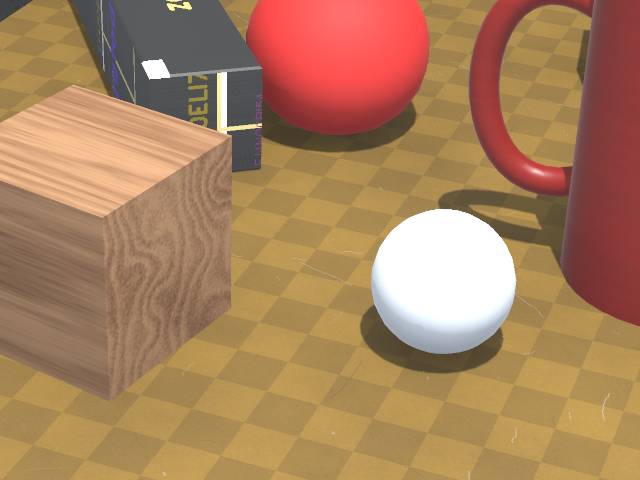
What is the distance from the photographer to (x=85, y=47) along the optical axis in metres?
0.661

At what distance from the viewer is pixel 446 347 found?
0.458m

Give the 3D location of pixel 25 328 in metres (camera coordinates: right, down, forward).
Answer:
(-0.085, 0.025, 0.454)

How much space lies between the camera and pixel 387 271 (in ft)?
1.496

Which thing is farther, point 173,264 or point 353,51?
point 353,51

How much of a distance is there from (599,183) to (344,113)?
0.393ft

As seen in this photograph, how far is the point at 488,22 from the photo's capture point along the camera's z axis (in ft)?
1.617

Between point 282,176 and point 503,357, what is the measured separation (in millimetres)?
130

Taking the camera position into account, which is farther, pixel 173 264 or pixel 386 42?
pixel 386 42

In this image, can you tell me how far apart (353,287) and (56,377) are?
10.2cm

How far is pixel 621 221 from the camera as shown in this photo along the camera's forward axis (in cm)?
47.9

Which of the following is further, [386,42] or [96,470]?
[386,42]

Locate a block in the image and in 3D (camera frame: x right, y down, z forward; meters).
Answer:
(109, 237), at (-0.056, -0.001, 0.423)

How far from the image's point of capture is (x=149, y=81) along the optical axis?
54.1cm

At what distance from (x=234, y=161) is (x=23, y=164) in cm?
13.6

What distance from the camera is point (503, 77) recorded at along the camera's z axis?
0.649 m

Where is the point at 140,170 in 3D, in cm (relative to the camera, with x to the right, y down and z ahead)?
(-5.0, -1.9, 44.1)

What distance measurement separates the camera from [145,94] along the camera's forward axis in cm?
55.2
